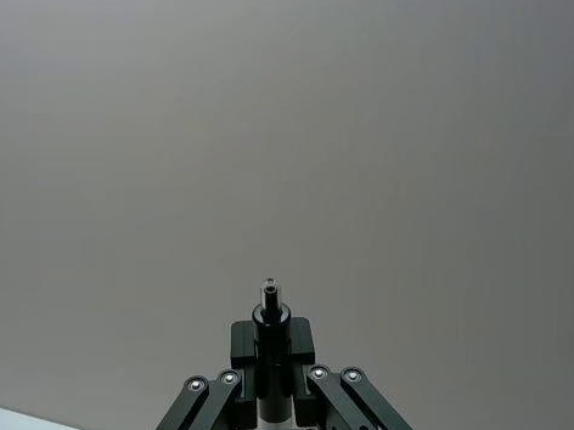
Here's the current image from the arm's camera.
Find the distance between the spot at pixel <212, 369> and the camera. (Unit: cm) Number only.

52.5

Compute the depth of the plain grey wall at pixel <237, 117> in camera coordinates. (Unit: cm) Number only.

44.4

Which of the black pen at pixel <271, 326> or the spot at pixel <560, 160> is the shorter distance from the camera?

black pen at pixel <271, 326>

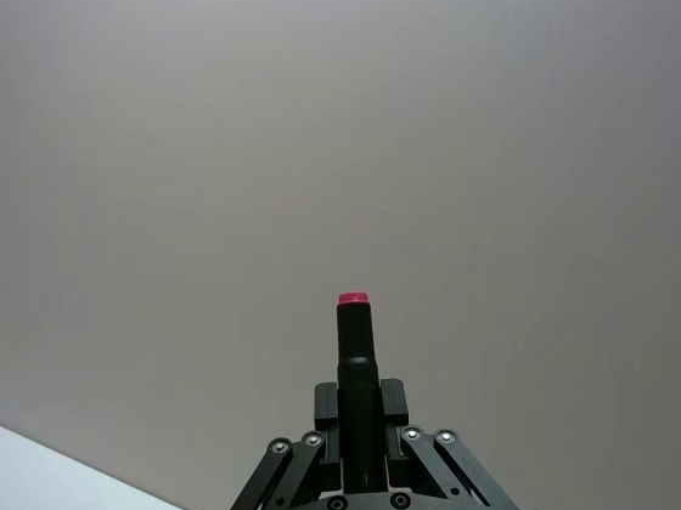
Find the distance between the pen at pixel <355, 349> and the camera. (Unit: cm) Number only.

15.5

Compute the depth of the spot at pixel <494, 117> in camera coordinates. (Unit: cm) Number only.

37.0

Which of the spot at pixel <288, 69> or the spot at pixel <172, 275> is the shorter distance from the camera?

spot at pixel <288, 69>

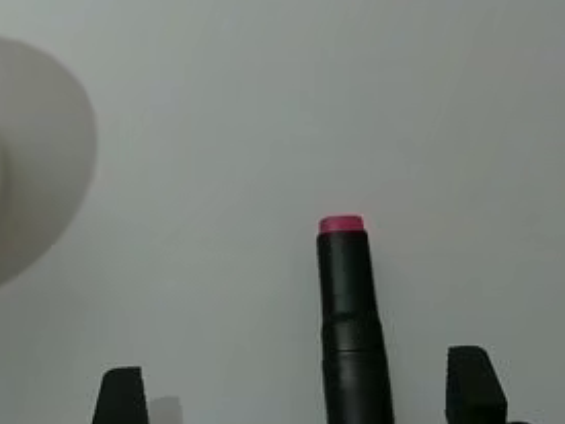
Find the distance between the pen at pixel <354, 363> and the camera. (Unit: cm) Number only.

19.4

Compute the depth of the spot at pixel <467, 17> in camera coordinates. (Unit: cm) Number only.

25.7

